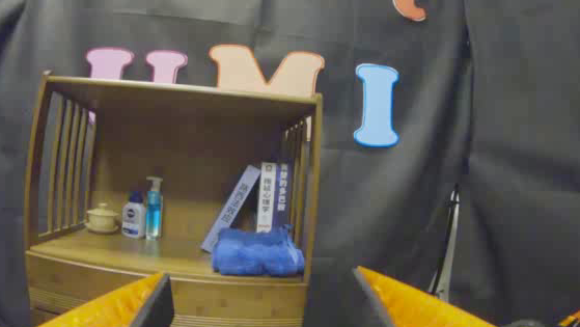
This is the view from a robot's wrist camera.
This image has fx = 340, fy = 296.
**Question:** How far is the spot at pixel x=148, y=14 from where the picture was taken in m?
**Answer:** 0.918 m

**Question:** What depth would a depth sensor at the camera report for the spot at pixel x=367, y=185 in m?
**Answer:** 1.061 m

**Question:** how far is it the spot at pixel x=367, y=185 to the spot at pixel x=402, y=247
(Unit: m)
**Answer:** 0.284 m

